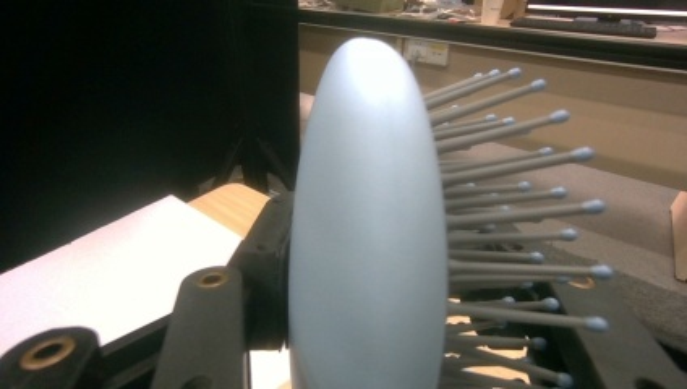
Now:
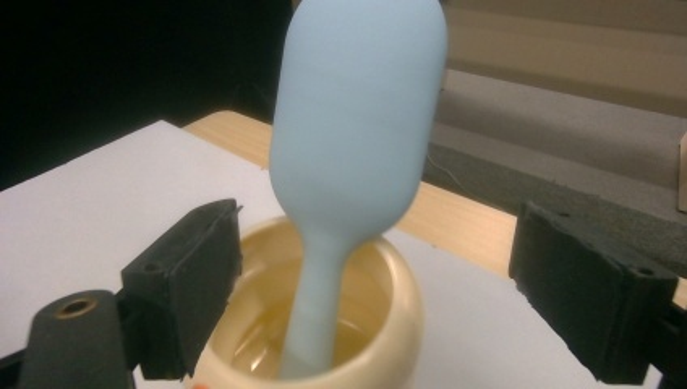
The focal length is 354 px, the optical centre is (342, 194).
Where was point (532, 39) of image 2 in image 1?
[526, 108]
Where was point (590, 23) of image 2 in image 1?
[581, 97]
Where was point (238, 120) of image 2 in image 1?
[247, 194]
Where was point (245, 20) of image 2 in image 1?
[252, 78]
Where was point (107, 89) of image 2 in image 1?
[112, 140]
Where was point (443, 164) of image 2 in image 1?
hidden
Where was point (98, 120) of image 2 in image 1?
[99, 170]
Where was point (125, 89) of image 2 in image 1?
[129, 140]
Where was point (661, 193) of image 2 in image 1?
[658, 260]
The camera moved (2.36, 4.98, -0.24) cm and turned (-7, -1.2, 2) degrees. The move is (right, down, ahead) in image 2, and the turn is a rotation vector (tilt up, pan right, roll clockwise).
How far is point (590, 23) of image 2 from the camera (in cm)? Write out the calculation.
Match in image 1: (581, 97)
Lens distortion: small
Corrected for the turn = (581, 97) rotated by (7, 1.2, -2) degrees = (598, 38)
Shift in y = 38 - 23 = 15 px
Pixels from centre = 38 - 194 = -156 px
Depth = (focal length * move down - pixels from centre * move ahead) / shift = (354 * 4.98 - (-156) * (-0.24)) / 15 = (1762.92 - 37.44) / 15 = 1725.48 / 15 = 115.0 cm
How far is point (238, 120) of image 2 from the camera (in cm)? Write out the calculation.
Match in image 1: (247, 194)
Lens distortion: small
Corrected for the turn = (247, 194) rotated by (7, 1.2, -2) degrees = (254, 154)
Shift in y = 154 - 120 = 34 px
Pixels from centre = 154 - 194 = -40 px
Depth = (focal length * move down - pixels from centre * move ahead) / shift = (354 * 4.98 - (-40) * (-0.24)) / 34 = (1762.92 - 9.6) / 34 = 1753.32 / 34 = 51.6 cm
